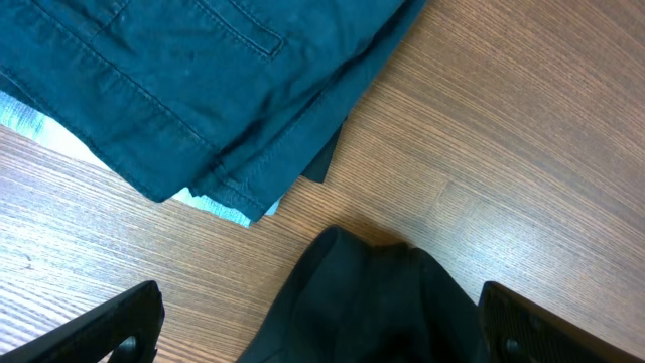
1. What depth does the camera see the point at [300, 110] at in mm? Answer in JSON.
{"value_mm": 193}
2. Which one is closer up, the point at [171, 37] or the point at [110, 185]? Answer in JSON.
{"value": "point at [171, 37]"}
3. Tell me the distance from the viewpoint to the point at [204, 335]. (in mm) Answer in JSON.
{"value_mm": 267}
4. What's the depth of the point at [385, 102] in this frame in mm? Answer in JSON.
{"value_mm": 257}
5. Find out if the point at [115, 58] is farther than 68 mm from the camera
Answer in JSON.
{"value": true}
6. What's the z-distance of the point at [427, 246] from the camera in mm? Answer in JSON.
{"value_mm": 287}
